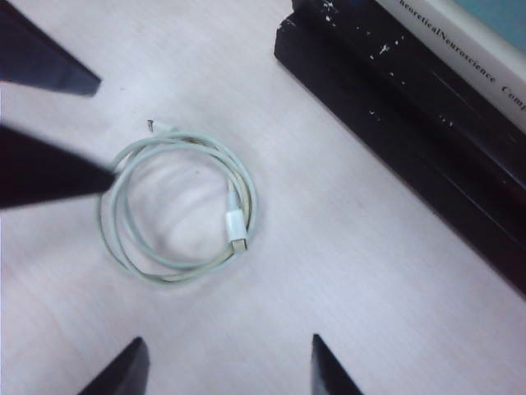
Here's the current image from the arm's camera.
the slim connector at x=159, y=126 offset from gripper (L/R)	60 mm to the left.
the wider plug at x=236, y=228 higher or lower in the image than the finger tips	Higher.
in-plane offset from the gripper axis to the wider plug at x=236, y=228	11 mm to the left, then 44 mm down.
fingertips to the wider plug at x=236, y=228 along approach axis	107 mm.
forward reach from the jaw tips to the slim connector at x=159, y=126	154 mm.
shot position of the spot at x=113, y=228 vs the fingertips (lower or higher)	Higher.
